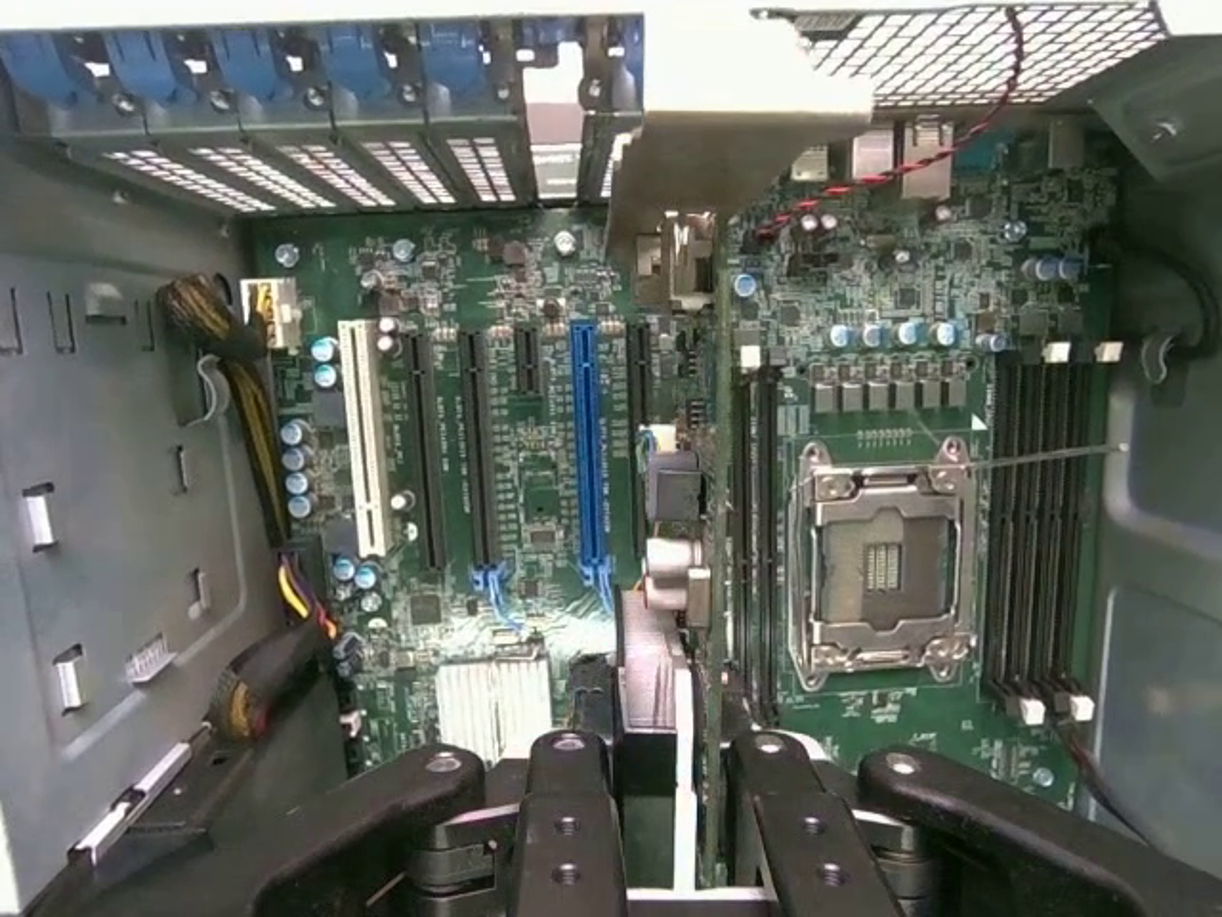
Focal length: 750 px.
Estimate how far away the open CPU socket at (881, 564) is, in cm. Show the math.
Actual size ≈ 8.3 cm
Edges: (879, 467), (884, 667)
Size in the image = √((884 − 879)² + (667 − 467)²) = 200 px
Distance = focal length × actual size ÷ size in the image = 750 × 8.3 ÷ 200 = 31.1 cm
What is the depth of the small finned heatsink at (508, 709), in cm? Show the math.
Actual size ≈ 4.5 cm
Edges: (437, 715), (549, 706)
Size in the image = √((549 − 437)² + (715 − 706)²) = 112 px
Distance = focal length × actual size ÷ size in the image = 750 × 4.5 ÷ 112 = 30.1 cm
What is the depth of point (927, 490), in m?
0.295
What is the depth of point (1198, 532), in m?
0.262
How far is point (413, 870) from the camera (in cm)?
9.5
